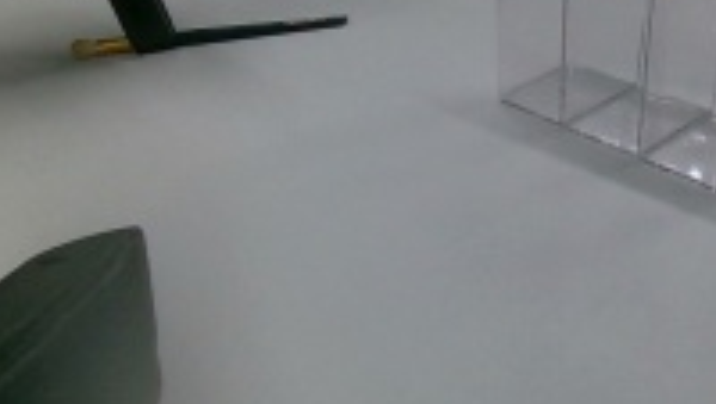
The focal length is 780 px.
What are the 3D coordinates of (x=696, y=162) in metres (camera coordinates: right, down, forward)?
(0.130, -0.015, 0.286)

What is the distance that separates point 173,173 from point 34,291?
0.27 m

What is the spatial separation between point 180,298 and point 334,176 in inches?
3.39

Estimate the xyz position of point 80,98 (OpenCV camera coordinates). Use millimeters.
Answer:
(-140, -53, 418)

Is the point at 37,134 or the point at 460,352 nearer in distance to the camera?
the point at 460,352

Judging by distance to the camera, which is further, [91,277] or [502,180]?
[502,180]

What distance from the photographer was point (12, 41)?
1.635 feet

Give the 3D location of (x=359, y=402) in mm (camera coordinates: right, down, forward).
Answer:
(1, 57, 221)

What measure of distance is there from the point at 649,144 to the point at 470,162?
73 millimetres

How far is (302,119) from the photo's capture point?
37.3 centimetres

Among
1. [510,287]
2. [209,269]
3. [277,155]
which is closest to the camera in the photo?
[510,287]

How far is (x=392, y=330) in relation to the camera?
0.798 ft

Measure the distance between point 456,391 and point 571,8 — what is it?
168mm

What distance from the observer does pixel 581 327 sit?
9.22 inches

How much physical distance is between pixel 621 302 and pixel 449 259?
6.1cm

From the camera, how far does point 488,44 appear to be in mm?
426

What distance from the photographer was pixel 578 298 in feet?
0.80

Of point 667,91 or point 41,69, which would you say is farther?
point 41,69

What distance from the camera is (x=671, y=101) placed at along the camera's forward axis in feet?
0.93

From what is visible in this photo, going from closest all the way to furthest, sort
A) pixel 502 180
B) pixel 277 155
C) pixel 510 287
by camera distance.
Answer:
pixel 510 287 → pixel 502 180 → pixel 277 155

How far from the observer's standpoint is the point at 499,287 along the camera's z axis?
0.834 feet

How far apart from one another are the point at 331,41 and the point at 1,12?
9.52 inches

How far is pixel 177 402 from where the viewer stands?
9.08 inches
